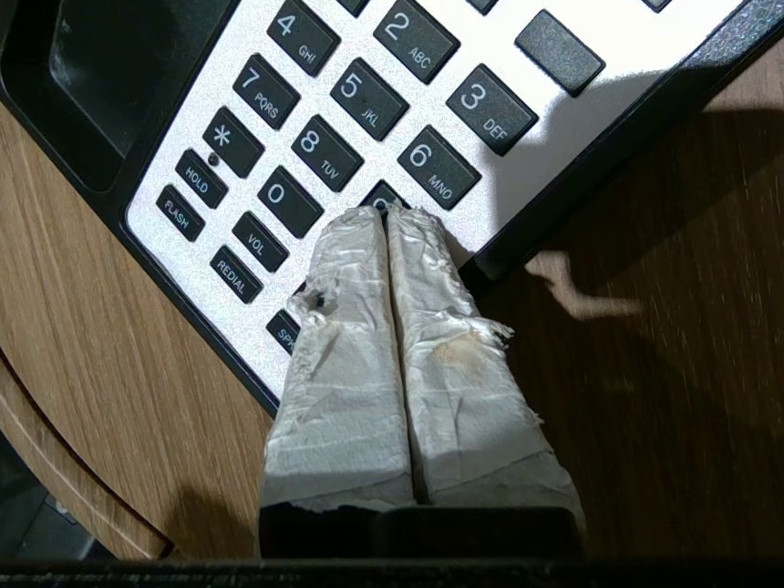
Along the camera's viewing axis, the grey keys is 12.0 centimeters out.
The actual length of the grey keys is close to 1.5 centimeters.
